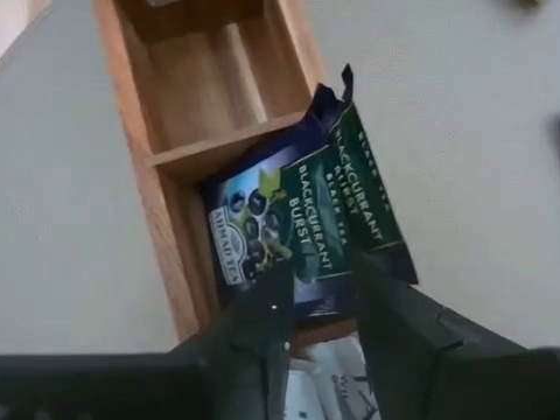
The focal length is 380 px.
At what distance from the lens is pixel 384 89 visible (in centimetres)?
19.7

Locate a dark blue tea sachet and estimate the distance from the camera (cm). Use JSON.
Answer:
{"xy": [307, 216], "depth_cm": 12.8}

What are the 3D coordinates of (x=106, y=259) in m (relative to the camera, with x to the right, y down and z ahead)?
(-0.081, 0.023, 0.180)

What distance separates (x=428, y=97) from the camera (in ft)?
0.65

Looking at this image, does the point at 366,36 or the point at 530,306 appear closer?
the point at 530,306

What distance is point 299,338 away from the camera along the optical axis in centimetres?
12.5

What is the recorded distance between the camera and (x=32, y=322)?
0.575ft

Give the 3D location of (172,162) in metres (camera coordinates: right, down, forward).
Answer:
(-0.040, -0.017, 0.141)

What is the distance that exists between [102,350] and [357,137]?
0.487 feet

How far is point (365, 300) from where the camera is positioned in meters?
0.09

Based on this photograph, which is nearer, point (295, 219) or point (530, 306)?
point (295, 219)

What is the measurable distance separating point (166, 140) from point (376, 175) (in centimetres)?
10.9

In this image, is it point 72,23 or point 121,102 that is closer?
point 121,102

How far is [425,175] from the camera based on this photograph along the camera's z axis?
0.19 metres

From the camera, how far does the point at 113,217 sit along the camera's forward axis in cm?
18.4

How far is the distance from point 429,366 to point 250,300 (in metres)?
0.04

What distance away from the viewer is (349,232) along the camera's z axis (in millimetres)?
116

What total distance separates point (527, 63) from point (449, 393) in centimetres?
21.1
